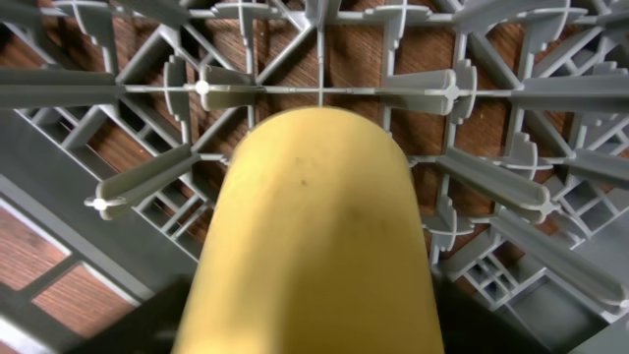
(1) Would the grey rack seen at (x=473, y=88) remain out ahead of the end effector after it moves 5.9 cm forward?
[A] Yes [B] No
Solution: A
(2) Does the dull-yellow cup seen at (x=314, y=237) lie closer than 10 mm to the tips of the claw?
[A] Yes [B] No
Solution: B
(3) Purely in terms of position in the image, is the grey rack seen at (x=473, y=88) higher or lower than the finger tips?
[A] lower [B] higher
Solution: B
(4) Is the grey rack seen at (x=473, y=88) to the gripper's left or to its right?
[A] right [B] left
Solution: A
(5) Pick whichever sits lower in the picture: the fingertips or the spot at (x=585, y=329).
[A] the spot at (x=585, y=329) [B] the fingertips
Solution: A
